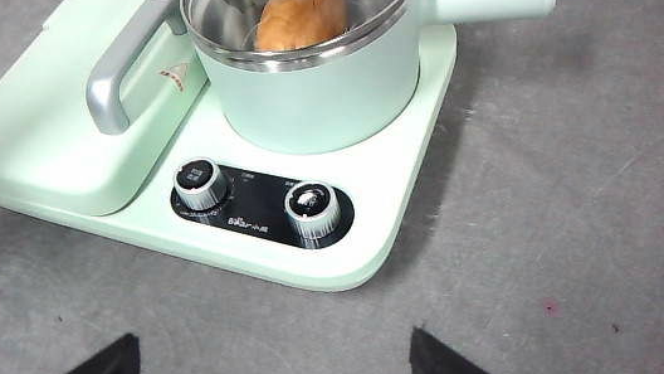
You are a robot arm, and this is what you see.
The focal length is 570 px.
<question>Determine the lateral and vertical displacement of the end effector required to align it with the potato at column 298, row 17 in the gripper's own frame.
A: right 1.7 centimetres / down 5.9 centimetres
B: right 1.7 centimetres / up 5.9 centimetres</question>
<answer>B</answer>
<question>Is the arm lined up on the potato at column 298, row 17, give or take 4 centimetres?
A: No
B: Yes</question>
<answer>A</answer>
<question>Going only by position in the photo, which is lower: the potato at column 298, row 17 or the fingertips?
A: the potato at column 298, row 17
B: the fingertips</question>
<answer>B</answer>
